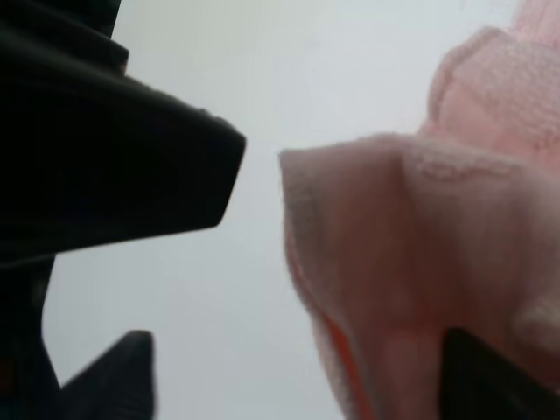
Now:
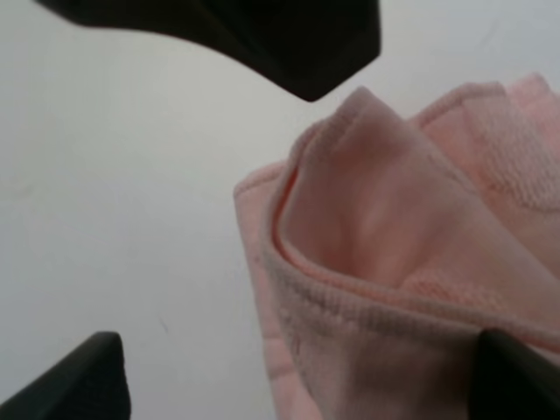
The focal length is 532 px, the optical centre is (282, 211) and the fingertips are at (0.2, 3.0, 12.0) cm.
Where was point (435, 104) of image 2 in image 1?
[430, 95]
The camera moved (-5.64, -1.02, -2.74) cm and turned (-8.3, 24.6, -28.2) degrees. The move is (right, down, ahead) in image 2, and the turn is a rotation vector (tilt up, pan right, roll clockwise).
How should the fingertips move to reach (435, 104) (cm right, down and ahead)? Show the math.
Match in image 1: (430, 95)
Lens distortion: small
Corrected for the turn = (430, 95) rotated by (8.3, -24.6, 28.2) degrees = (263, 50)
Shift in x = 263 - 435 = -172 px
Pixels from centre = 263 - 282 = -19 px
Depth = (focal length · move right - pixels from centre · move ahead) / shift = (532 · (-5.64) - (-19) · (-2.74)) / (-172) = (-3000.48 - 52.06) / (-172) = -3052.54 / (-172) = 17.7 cm
Right of the camera = (x - centre x) · depth / focal length = (435 - 282) · 17.7 / 532 = 5.1 cm
Down from the camera = (y - centre y) · depth / focal length = (104 - 211) · 17.7 / 532 = -3.6 cm
From the fingertips = (right, down, depth) - fingertips = (5.1, -3.6, 17.7) - (0.2, 3.0, 12.0) = (4.9, -6.6, 5.7) cm
Would the fingertips close on that exact spot? no
